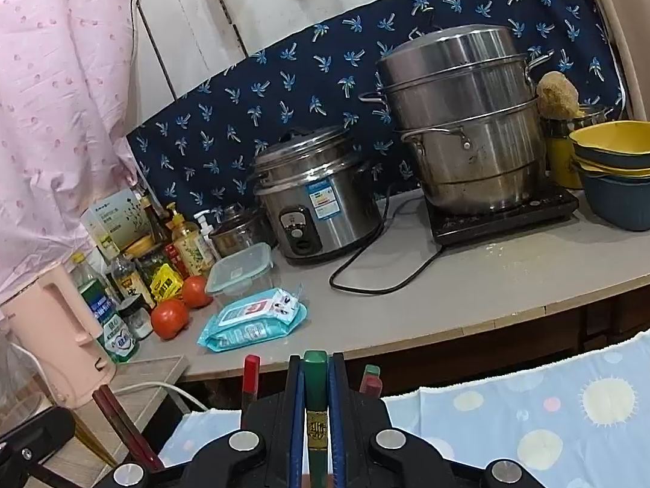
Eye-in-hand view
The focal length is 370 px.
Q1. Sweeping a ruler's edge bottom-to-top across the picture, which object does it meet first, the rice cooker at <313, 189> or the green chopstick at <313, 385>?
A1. the green chopstick

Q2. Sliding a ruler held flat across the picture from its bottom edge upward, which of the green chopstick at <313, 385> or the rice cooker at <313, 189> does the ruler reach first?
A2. the green chopstick

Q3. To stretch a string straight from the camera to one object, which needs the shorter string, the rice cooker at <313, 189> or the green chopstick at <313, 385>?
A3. the green chopstick

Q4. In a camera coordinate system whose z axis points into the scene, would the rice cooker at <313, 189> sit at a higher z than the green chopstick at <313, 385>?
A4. yes

